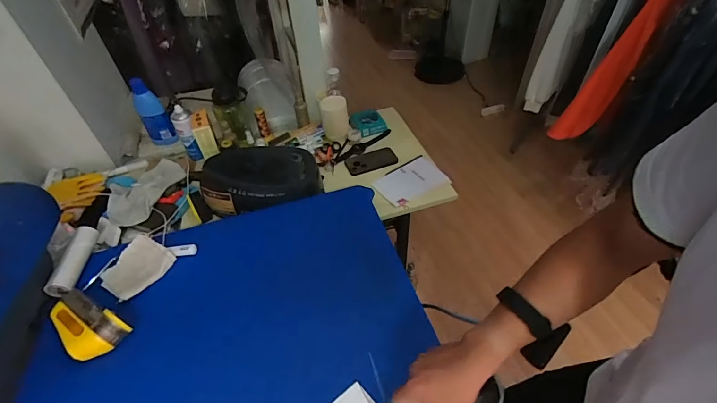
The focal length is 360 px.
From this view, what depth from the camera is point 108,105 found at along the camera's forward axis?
1.29 m

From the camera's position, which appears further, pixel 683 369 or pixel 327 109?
pixel 327 109

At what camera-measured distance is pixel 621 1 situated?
125.1cm

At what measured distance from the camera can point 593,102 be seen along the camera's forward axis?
4.656ft

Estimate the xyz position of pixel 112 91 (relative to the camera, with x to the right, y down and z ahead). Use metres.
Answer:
(-0.952, -0.427, 1.384)

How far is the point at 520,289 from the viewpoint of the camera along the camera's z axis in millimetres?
455

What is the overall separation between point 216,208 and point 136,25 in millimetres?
1890

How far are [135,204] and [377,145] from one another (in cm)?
75.5

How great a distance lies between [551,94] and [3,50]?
2.10 meters

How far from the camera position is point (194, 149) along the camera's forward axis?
3.908ft

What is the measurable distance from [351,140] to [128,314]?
82.2 centimetres

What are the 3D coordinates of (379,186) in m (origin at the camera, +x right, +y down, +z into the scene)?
(0.065, -0.045, 1.089)

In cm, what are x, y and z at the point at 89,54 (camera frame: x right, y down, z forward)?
(-100.1, -54.8, 133.1)

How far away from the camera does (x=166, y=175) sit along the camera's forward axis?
109.0cm

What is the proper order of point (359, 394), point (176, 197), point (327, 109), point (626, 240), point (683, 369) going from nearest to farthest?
1. point (683, 369)
2. point (626, 240)
3. point (359, 394)
4. point (176, 197)
5. point (327, 109)

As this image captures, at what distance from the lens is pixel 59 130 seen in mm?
1128

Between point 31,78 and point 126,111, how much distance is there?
418 millimetres

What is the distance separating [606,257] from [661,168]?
0.411 ft

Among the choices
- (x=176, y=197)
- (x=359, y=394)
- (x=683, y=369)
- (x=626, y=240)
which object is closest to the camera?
(x=683, y=369)

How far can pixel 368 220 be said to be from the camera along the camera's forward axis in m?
0.99

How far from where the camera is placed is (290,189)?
0.97 metres

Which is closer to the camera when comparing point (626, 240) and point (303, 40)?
point (626, 240)

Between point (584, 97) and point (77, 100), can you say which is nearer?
point (77, 100)
